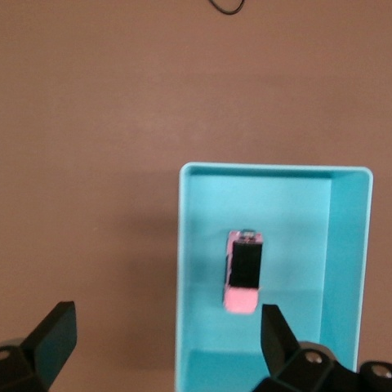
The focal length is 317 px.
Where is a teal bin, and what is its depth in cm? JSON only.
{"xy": [272, 169], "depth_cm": 40.8}
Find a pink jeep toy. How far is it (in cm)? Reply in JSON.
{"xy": [243, 269], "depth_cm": 45.6}
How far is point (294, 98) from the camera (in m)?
0.483
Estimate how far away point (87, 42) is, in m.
0.480
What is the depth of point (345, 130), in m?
0.485
